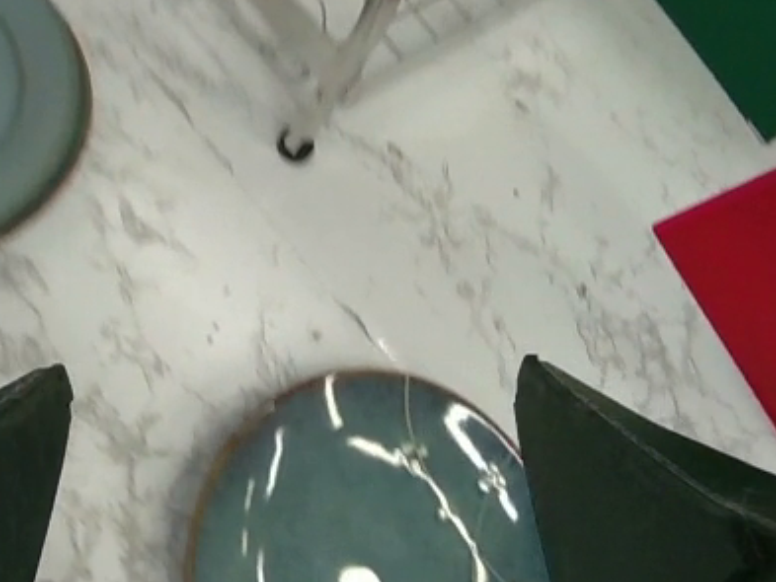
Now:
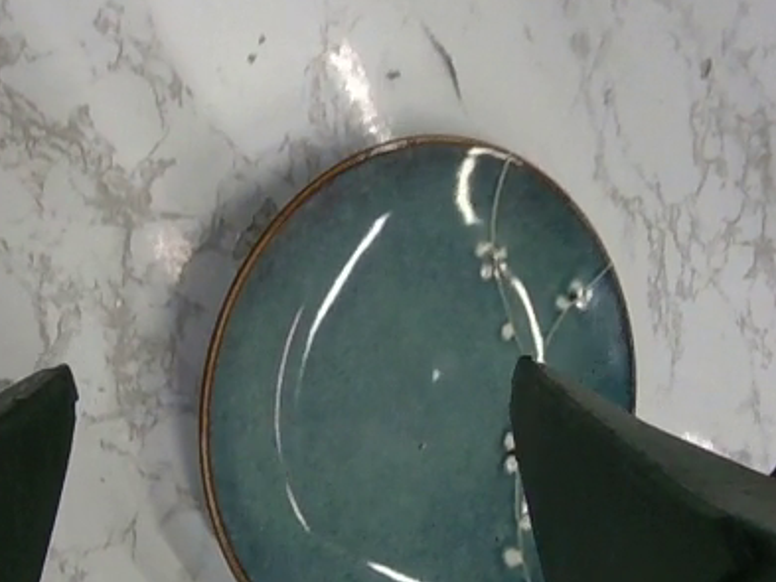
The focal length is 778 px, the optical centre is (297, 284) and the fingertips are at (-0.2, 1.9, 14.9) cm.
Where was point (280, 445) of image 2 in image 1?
out of view
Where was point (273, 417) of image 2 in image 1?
out of view
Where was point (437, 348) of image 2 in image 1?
[383, 532]
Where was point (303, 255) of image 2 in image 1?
[258, 465]
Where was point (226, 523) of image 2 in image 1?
out of view
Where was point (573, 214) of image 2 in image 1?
[476, 415]
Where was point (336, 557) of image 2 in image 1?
out of view
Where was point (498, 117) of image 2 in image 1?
[406, 353]
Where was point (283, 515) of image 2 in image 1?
out of view
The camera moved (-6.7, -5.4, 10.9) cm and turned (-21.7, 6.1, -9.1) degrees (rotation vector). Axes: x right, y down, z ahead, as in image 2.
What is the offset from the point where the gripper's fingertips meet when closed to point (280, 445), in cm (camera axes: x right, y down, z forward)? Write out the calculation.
Match in image 1: out of view, so can't triangulate
Depth by eye ≈ 29.1 cm
Right of the camera = (x − centre x) × depth / focal length = (280 − 297) × 29.1 / 778 = -0.6 cm
Down from the camera = (y − centre y) × depth / focal length = (445 − 284) × 29.1 / 778 = 6.0 cm
Offset = (right, down, depth) − fingertips = (-0.6, 6.0, 29.1) − (-0.2, 1.9, 14.9) = (-0.4, 4.1, 14.2) cm
Between the fingers? no
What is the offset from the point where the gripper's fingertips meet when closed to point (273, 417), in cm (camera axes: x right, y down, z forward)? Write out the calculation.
Match in image 1: out of view, so can't triangulate
Depth by eye ≈ 29.0 cm
Right of the camera = (x − centre x) × depth / focal length = (273 − 297) × 29.0 / 778 = -0.9 cm
Down from the camera = (y − centre y) × depth / focal length = (417 − 284) × 29.0 / 778 = 5.0 cm
Offset = (right, down, depth) − fingertips = (-0.9, 5.0, 29.0) − (-0.2, 1.9, 14.9) = (-0.7, 3.1, 14.1) cm
Between the fingers? no
